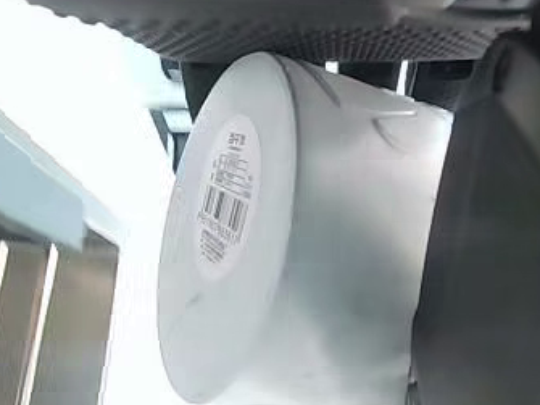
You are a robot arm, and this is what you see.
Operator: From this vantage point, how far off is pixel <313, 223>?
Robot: 0.067 meters
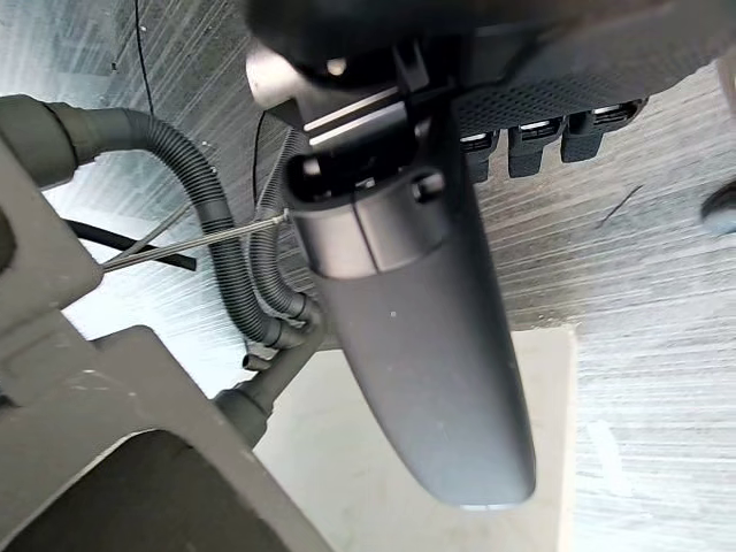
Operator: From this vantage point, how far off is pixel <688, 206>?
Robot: 0.497 meters
